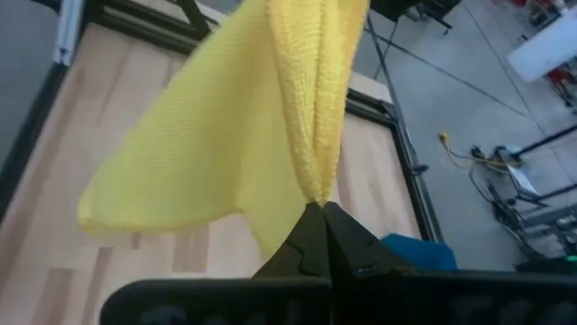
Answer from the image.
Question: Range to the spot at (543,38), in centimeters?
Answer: 437.8 cm, roughly.

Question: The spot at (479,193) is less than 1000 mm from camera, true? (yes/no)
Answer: No

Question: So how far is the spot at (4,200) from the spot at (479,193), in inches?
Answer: 125.3 in

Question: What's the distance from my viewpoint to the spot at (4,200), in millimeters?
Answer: The spot at (4,200) sits about 338 mm away.

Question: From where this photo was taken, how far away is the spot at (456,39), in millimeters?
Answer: I'd estimate 4464 mm.

